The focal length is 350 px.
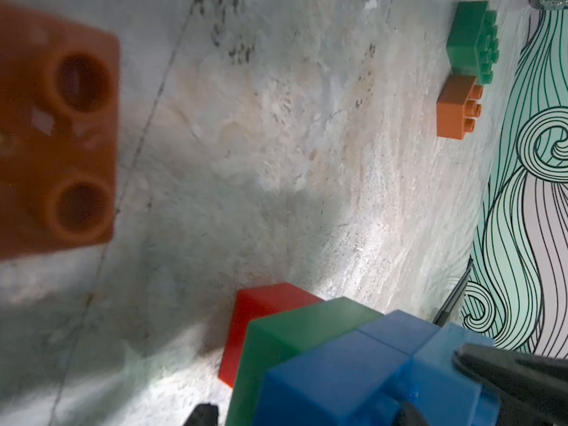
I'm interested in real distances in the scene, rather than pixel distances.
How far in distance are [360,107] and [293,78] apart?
0.181 feet

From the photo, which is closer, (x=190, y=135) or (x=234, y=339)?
(x=190, y=135)

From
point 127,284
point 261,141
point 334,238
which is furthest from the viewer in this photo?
point 334,238

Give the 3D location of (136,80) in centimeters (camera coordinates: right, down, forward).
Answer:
(-3.3, -2.8, 8.1)

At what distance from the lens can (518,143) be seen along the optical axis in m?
0.632

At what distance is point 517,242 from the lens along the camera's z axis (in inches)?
26.06

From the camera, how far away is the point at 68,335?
0.083 metres

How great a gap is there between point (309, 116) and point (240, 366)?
3.43 inches

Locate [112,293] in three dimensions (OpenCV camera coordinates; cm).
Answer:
(-4.2, 1.8, 8.9)

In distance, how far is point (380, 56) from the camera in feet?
0.564

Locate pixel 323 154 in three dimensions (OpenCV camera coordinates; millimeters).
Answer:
(17, -24, 152)

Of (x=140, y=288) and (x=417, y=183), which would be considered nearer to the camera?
(x=140, y=288)

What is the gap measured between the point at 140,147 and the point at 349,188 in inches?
4.58

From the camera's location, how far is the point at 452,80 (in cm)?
26.8

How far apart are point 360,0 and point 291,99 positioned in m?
0.057

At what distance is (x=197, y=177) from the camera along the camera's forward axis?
0.102 meters

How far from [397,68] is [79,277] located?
17.8 cm

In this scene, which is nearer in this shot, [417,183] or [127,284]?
[127,284]

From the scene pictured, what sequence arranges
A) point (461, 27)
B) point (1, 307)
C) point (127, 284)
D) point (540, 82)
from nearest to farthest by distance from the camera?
point (1, 307), point (127, 284), point (461, 27), point (540, 82)

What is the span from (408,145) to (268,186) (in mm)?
145

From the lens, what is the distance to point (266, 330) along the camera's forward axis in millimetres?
102

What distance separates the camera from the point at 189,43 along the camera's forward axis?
0.089m

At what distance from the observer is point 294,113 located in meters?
0.129
